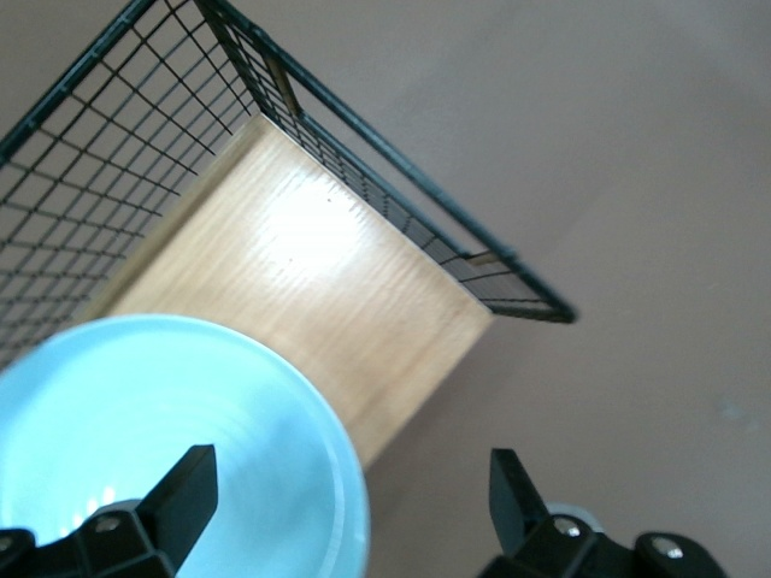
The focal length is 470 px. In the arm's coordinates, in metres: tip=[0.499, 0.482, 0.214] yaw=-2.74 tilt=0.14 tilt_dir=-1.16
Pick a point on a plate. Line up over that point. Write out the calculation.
Plate: at (103, 408)
Spot straight below the gripper: (365, 415)
Offset right in the picture ≈ -0.119 m
Offset up in the picture ≈ 0.009 m
Picture right, in the arm's axes = (cos(yaw), sin(yaw)) = (cos(-2.74), sin(-2.74)) = (-0.920, -0.391)
Picture up, in the arm's axes = (-sin(yaw), cos(yaw)) = (0.391, -0.920)
Move = offset right × picture right + offset up × picture up = -0.119 × (-0.920, -0.391) + 0.009 × (0.391, -0.920) = (0.113, 0.038) m
New position = tip + move = (0.499, 0.482) + (0.113, 0.038) = (0.612, 0.520) m
Length of the move = √(0.113² + 0.038²) = 0.119 m
Lined up before the move (within 0.02 m)? 0.119 ≥ 0.02, so no
